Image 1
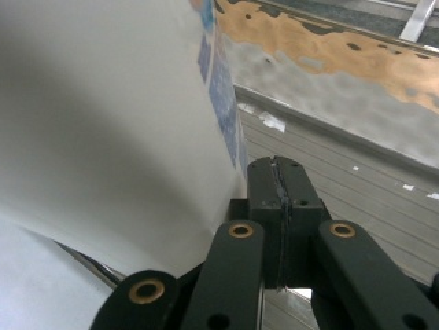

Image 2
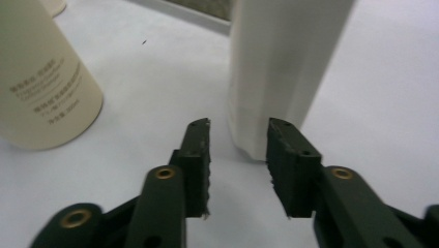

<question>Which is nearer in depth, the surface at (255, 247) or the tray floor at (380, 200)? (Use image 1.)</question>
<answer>The nearer one is the surface at (255, 247).</answer>
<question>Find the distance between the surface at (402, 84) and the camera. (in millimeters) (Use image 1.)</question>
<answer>It's 147mm away.</answer>
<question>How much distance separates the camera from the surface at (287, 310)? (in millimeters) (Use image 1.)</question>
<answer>148mm or so.</answer>
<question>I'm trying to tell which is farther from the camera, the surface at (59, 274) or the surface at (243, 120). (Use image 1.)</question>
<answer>The surface at (243, 120) is more distant.</answer>
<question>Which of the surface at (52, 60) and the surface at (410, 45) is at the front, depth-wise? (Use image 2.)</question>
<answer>The surface at (52, 60) is the nearer one.</answer>
